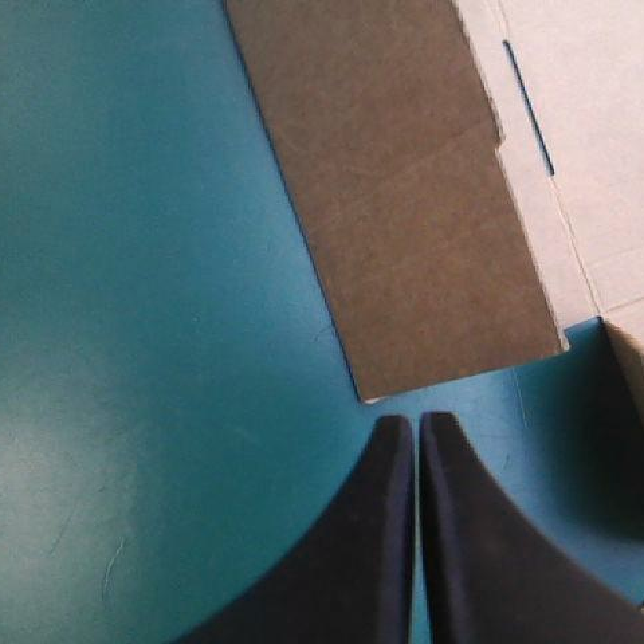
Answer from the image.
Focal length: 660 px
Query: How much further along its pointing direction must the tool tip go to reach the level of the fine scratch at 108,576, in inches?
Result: 3.4
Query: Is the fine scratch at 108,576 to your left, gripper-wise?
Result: Yes.
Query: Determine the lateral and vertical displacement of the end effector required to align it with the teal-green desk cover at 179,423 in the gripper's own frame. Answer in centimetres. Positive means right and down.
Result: -8.6, 6.2
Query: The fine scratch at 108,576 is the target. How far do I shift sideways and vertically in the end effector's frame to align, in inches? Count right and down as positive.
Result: -4.3, 4.3
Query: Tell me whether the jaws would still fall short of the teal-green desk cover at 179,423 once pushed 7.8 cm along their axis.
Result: Yes.
